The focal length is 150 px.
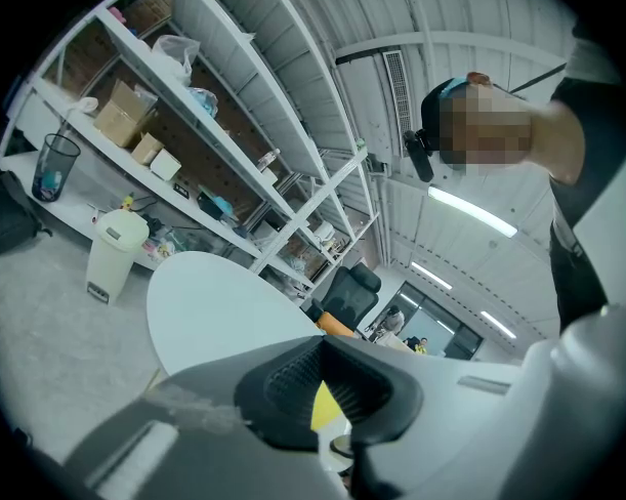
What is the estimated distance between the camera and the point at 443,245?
102.25 inches

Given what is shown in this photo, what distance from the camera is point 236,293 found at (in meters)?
0.322

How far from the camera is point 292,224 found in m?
1.254

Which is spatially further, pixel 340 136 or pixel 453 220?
pixel 453 220

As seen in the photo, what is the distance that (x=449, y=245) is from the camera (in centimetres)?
245.4

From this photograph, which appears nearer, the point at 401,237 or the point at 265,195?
the point at 265,195

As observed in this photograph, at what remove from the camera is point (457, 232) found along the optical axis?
208.5 centimetres

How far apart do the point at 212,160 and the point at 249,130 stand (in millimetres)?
427

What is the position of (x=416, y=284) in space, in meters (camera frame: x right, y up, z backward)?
(3.490, -1.141, -4.557)

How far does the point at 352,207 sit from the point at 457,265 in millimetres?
2742

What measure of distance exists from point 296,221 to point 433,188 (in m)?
1.700

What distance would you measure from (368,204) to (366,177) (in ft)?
2.607

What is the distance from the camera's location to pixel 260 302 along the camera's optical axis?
0.382 meters

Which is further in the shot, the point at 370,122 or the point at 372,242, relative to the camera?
the point at 372,242

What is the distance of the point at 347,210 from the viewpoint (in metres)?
2.342

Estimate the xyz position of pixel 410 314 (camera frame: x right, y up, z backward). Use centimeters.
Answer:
(315.9, -206.7, -428.4)

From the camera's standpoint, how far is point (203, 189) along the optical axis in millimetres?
864

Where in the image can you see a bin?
[112,251]
